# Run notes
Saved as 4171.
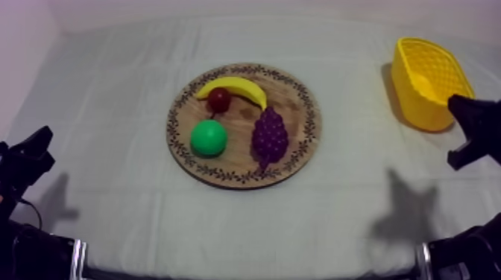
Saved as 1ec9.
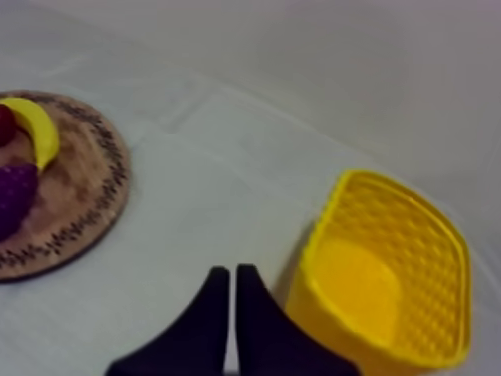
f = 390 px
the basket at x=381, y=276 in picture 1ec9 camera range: 448 mm
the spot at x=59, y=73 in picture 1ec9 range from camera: 548 mm
